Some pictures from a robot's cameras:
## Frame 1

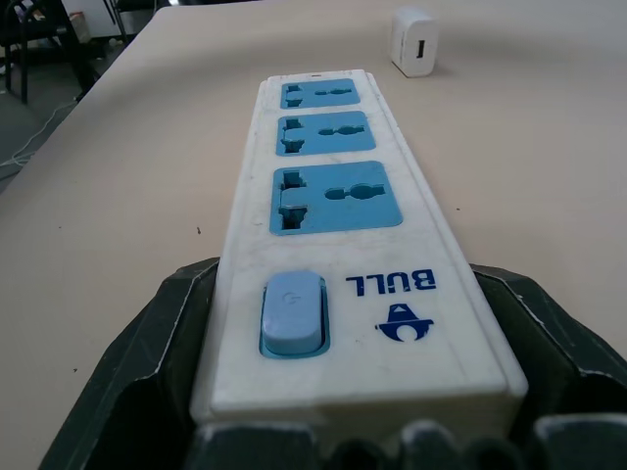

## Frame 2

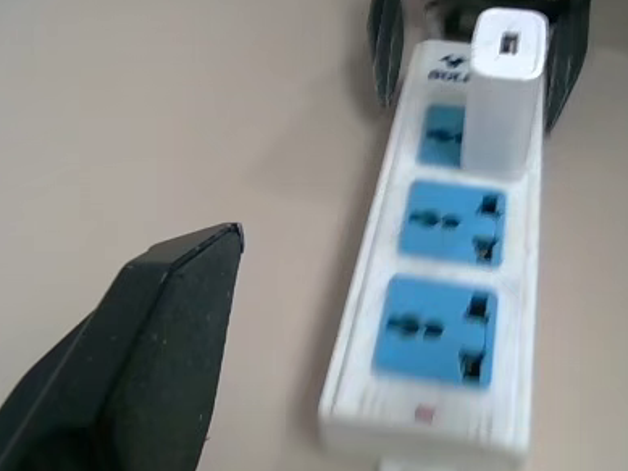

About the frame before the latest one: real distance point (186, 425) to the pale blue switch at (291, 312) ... 2.5 cm
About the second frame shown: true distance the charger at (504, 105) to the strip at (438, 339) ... 7.6 cm
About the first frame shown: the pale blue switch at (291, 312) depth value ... 6.8 cm
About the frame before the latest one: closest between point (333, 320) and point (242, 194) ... point (333, 320)
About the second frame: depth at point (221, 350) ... 9.6 cm
